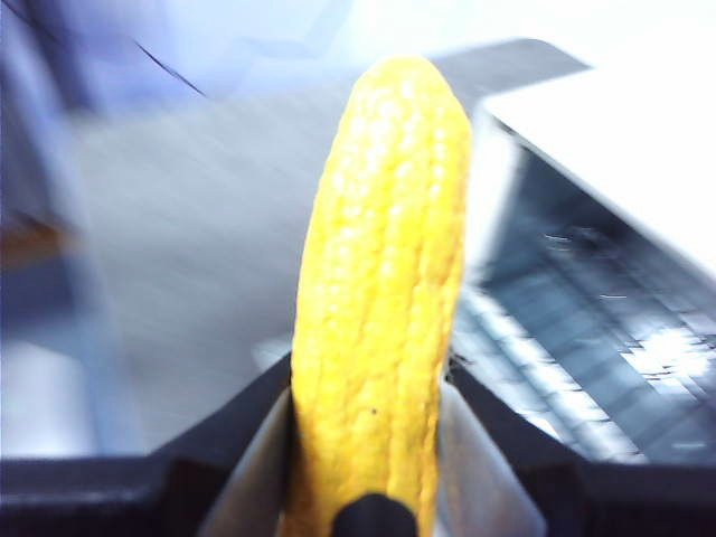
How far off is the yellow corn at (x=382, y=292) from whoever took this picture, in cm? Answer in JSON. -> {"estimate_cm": 9.9}
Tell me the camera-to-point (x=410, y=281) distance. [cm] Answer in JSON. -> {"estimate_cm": 10.0}
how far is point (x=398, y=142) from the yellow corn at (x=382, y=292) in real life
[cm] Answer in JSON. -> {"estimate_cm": 3.0}
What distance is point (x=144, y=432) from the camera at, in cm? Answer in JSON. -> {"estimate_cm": 35.9}
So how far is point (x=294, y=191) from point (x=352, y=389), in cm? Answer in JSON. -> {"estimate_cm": 47.9}
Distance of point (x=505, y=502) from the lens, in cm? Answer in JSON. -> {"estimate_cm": 8.2}
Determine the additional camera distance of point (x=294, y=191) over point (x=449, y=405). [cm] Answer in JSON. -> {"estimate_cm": 45.2}
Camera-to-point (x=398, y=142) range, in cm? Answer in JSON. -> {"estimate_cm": 10.0}
